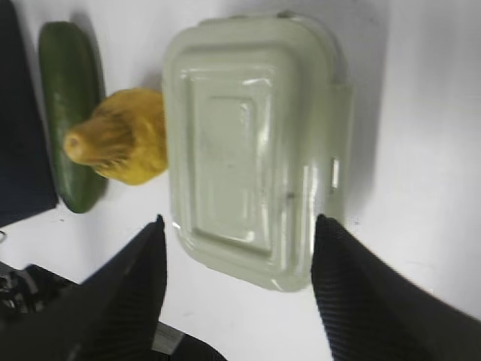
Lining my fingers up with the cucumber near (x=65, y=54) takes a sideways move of 13.7 centimeters to the left.
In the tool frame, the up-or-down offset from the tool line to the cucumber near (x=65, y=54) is 3.1 centimeters up.
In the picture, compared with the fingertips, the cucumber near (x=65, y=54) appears higher.
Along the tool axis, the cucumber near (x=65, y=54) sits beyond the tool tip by 21.8 centimeters.
